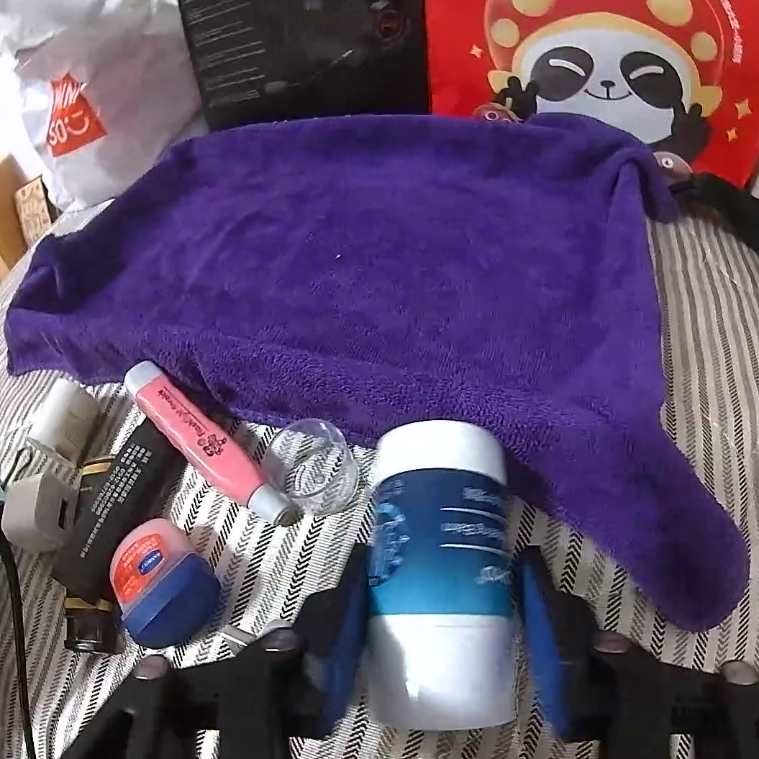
[request] Measure the straight-line distance from the blue label near (439, 557) to the bottle near (439, 645).
[reply] I'd say 2.0 centimeters.
[request] Camera distance of the bottle near (439, 645)?
[reply] About 8.7 centimeters.
[request] How wide does the blue label near (439, 557) measure?
[reply] That'd be about 3.2 centimeters.
[request] Is the bottle near (439, 645) small enough across to fit a 1 centimeter opening? (Y/N)
[reply] N
